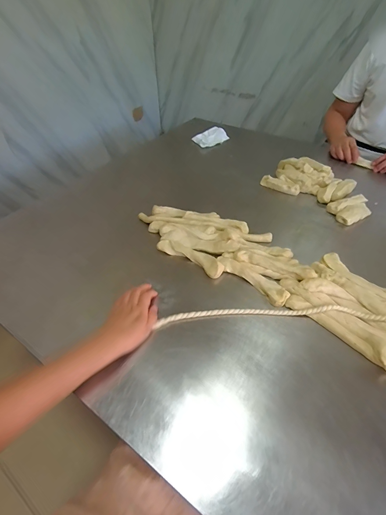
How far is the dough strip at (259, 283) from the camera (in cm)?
57.5
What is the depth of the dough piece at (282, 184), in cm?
83.8
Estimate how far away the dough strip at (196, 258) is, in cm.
61.2
